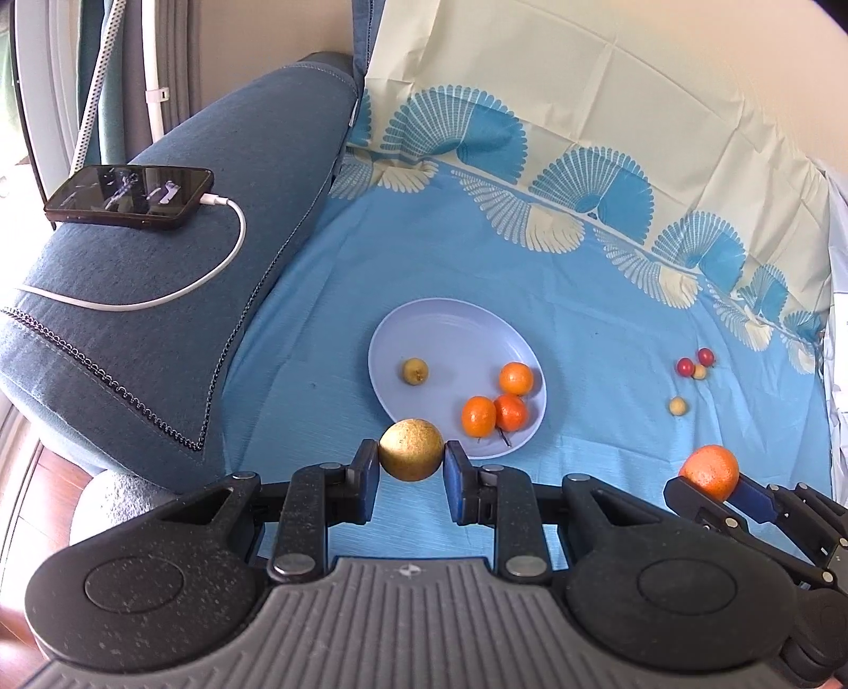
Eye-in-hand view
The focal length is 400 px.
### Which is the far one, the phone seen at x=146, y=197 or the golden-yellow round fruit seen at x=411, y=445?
The phone

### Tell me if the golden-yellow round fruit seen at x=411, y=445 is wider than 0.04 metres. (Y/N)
N

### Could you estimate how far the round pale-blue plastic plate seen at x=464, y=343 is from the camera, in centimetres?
Around 43.7 centimetres

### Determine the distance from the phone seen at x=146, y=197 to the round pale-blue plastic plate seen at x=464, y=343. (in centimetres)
Around 34.9 centimetres

